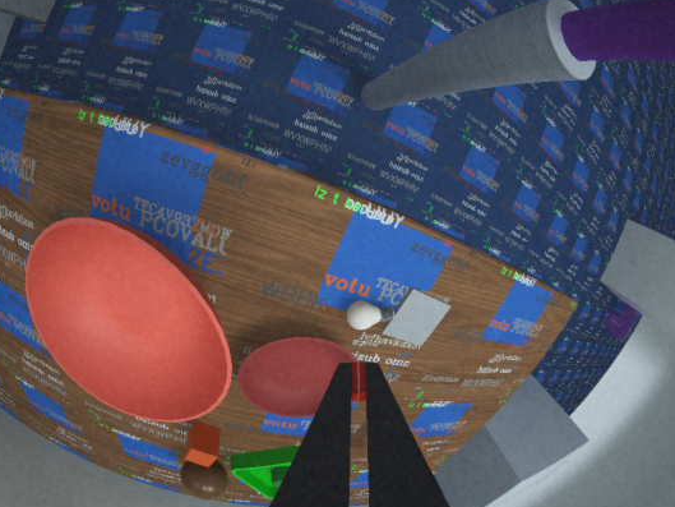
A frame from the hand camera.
Question: I'd like to know which is nearer the camera: the bulb near (368, 314) or the cylinder near (278, 475).
Answer: The bulb

Question: In terms of depth, which comes first from the camera: the bowl near (291, 374) or the tray near (258, 461)?
Answer: The bowl

Question: how far away is the block near (202, 443) from the camera in this shot
Measure in centimeters. Roughly is fine.
Answer: 23 cm

Question: When you look at this photo, can you tell me which of the two, the surface at (171, 184) or the surface at (426, 230), is positioned farther away from the camera that took it?
Answer: The surface at (426, 230)

Question: Let me know the depth of the tile near (416, 317). Measure in centimeters. Roughly is fine.
Answer: 24 cm

